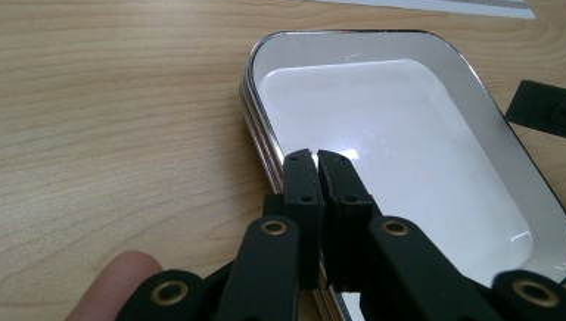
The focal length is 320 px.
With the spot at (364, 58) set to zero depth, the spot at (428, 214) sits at -3 cm.
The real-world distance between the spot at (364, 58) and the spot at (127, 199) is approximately 15 cm.
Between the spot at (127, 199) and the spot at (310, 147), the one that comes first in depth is the spot at (127, 199).
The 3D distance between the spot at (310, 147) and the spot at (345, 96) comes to 4 cm.
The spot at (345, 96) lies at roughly 18 cm from the camera.
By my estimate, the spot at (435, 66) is 21 cm from the camera.
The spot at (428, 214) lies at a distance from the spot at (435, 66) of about 10 cm.
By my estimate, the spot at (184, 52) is 16 cm from the camera.
